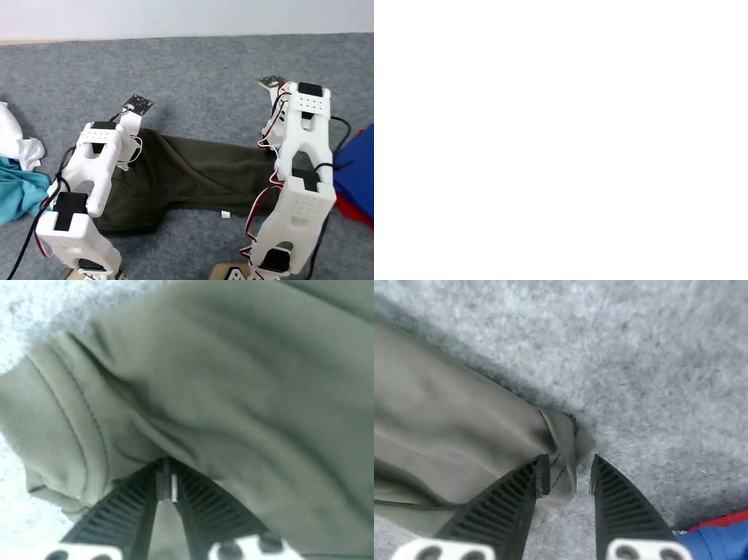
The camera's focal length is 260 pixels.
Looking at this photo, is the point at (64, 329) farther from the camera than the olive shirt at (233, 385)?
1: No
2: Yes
1
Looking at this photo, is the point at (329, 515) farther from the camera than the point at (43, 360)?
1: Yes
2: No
1
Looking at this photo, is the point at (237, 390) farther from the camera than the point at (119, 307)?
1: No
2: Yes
2
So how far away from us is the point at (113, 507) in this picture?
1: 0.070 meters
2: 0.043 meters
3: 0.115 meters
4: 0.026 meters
3
